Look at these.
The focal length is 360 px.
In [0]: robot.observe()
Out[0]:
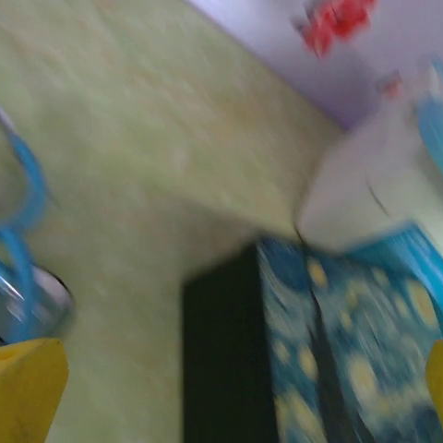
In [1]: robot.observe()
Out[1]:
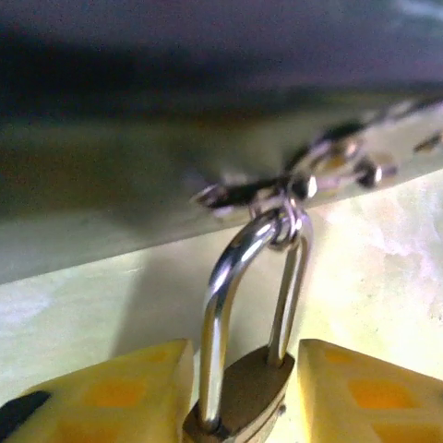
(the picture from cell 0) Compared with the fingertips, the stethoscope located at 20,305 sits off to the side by 118 mm left.
